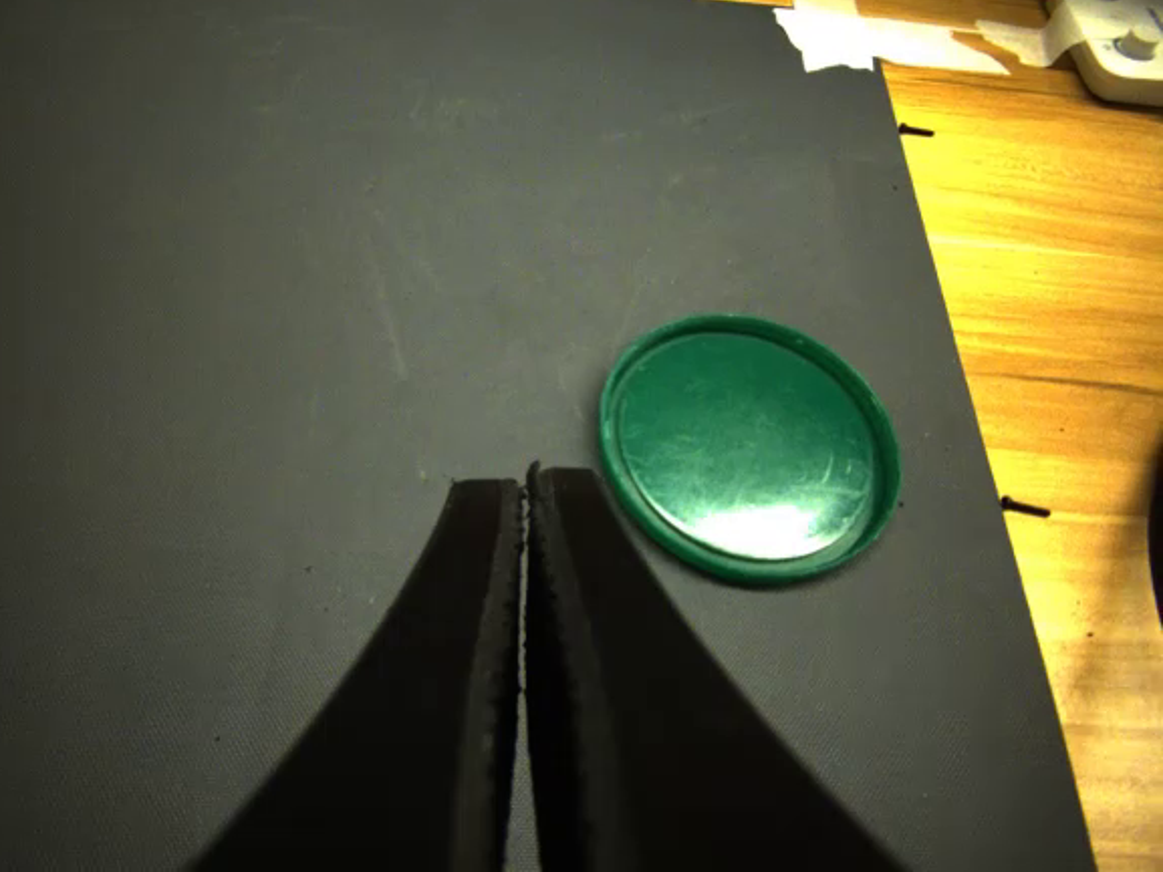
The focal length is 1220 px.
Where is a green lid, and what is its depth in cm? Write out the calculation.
Location: (750, 438)
Edges: (599, 451), (897, 451)
Span in pixels = 897 - 599 = 298 px
Physical span ≈ 7.2 cm
Depth = focal length × physical span / span in pixels = 1220 × 7.2 / 298 = 29.5 cm
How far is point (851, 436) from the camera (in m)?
0.305
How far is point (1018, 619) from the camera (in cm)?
28.3
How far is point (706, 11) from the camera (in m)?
0.420
